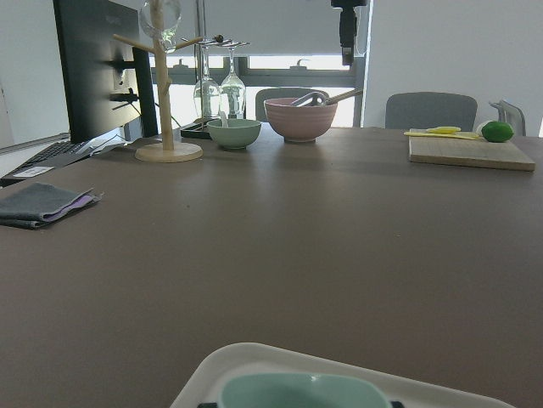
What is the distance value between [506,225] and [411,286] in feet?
0.762

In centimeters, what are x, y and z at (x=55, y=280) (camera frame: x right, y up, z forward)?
(-21.9, -7.5, 39.9)

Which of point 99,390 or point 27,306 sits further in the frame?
point 27,306

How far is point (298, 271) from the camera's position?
0.419m

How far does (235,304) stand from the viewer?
1.190 ft

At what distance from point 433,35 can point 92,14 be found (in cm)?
174.4

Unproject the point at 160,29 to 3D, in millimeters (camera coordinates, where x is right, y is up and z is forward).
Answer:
(-211, 336, 750)

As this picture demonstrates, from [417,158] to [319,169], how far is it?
22.5 centimetres

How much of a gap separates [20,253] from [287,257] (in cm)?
30.7

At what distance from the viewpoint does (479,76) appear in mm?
2030

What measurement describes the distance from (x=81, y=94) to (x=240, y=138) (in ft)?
1.175

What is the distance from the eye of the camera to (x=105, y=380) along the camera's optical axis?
10.95 inches

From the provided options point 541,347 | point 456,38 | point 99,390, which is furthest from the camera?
point 456,38

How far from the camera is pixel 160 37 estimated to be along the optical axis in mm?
762

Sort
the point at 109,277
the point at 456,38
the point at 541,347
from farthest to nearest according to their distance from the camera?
the point at 456,38
the point at 109,277
the point at 541,347

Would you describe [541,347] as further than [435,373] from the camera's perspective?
Yes

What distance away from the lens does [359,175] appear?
0.747 metres

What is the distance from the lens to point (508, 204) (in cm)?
60.5

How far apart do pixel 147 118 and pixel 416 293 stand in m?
0.946

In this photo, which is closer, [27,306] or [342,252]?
[27,306]

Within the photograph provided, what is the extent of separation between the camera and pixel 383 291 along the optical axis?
0.383 metres

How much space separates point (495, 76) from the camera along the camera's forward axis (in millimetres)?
2008

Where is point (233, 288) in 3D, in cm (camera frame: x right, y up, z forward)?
(-3.7, -8.1, 38.7)
